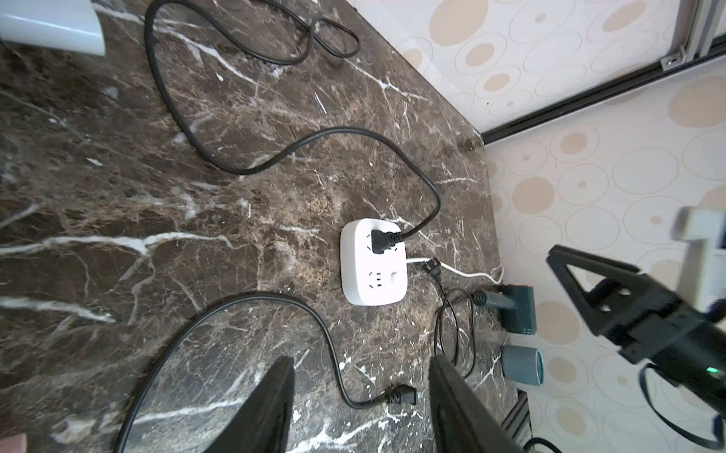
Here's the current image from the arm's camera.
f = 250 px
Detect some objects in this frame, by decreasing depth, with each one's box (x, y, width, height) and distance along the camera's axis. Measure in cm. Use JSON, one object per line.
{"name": "teal cup", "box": [501, 345, 43, 41], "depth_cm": 58.4}
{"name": "black power cable", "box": [434, 282, 42, 97], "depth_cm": 47.4}
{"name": "black power cable", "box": [113, 292, 304, 161], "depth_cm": 32.1}
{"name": "white power strip", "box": [340, 219, 67, 87], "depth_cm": 29.1}

